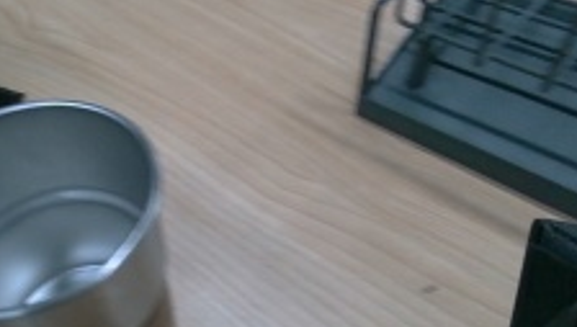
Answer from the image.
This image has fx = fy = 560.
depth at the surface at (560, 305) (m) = 0.082
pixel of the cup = (32, 240)
